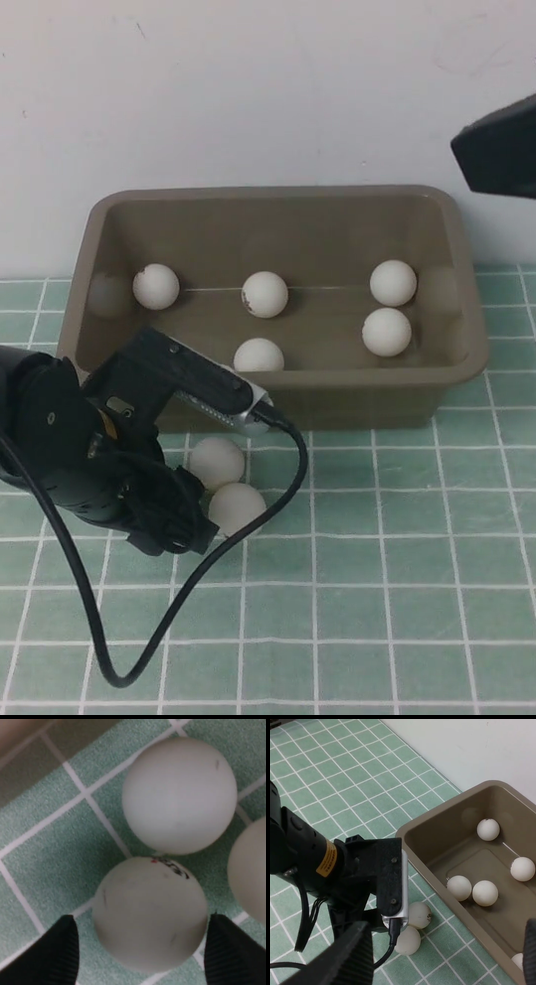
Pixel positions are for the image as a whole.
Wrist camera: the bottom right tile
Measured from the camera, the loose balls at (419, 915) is 50.5 centimeters away.
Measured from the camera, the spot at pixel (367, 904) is 53.2 centimeters away.
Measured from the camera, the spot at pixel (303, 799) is 69.1 centimeters away.
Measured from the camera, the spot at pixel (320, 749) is 79.3 centimeters away.
